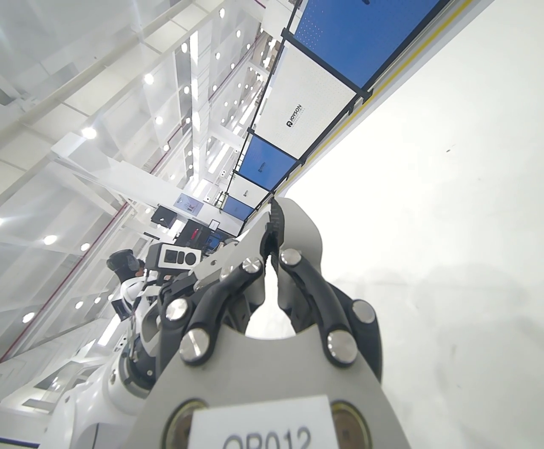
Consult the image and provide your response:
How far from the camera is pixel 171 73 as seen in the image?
4.545 meters

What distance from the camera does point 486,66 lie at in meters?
0.200

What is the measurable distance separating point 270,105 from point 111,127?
3.852 metres

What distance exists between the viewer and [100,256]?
15.704 feet

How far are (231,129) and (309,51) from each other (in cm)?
463.0

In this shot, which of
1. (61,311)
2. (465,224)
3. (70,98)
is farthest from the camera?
(61,311)

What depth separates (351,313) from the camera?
0.069 metres

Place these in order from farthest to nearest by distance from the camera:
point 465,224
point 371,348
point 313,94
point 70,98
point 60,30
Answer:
point 70,98
point 60,30
point 313,94
point 465,224
point 371,348

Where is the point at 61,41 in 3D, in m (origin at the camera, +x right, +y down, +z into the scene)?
(-3.570, -2.855, 3.070)

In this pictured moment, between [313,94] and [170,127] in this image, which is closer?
[313,94]

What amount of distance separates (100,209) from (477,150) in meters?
6.283

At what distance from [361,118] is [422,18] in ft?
2.485

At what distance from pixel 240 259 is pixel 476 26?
40.0 centimetres

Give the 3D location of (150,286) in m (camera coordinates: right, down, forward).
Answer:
(-0.150, 0.087, 0.227)

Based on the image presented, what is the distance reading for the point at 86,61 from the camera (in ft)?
11.462

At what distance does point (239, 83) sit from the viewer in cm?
596.7

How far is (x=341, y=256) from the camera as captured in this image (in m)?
0.271

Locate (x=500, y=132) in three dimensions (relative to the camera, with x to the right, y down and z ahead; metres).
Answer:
(0.188, -0.069, 0.160)

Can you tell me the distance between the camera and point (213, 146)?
20.166 feet

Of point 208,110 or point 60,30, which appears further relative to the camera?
point 208,110

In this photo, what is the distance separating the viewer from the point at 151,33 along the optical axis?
3981mm

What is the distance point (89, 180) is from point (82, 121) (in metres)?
1.080

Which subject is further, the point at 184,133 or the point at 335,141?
the point at 184,133
